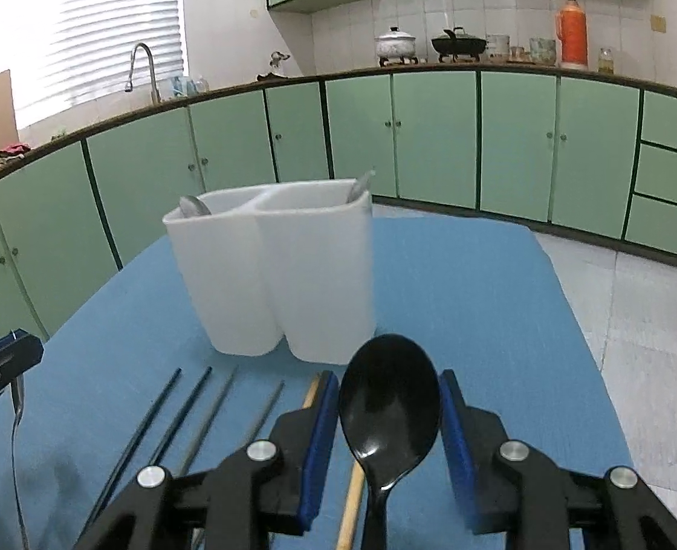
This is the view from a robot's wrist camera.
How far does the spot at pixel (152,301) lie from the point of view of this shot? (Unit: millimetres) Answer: 404 millimetres
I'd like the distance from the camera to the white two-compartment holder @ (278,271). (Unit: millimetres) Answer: 247 millimetres
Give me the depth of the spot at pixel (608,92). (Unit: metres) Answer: 1.064 metres
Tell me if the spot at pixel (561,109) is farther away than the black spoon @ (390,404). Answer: yes
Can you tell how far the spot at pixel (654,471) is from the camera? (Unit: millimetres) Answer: 511 millimetres
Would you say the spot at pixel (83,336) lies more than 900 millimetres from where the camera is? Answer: no
